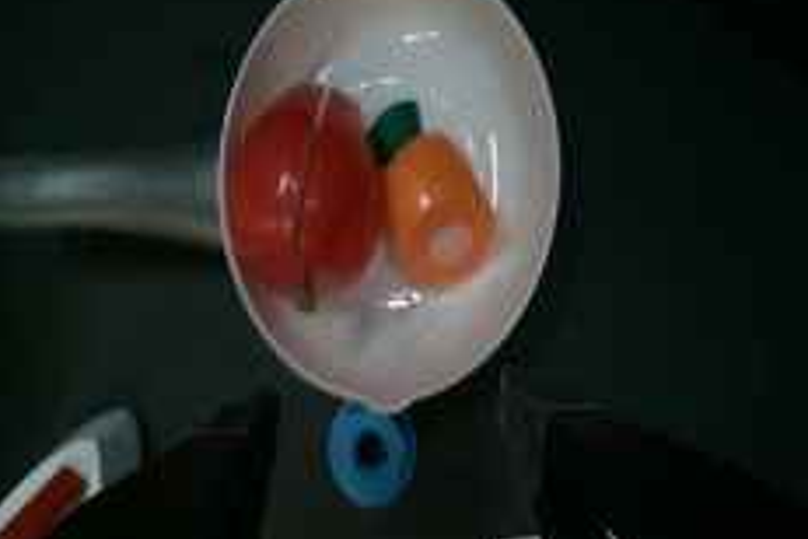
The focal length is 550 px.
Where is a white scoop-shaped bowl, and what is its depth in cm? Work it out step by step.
Pixel: (383, 22)
Endpoints: (227, 111), (548, 240)
Size in the image = √((548 − 227)² + (240 − 111)²) = 346 px
Actual size ≈ 10.9 cm
Depth = focal length × actual size ÷ size in the image = 550 × 10.9 ÷ 346 = 17.3 cm
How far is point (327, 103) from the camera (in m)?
0.161
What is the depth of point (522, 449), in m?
0.132
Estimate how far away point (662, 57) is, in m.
0.197
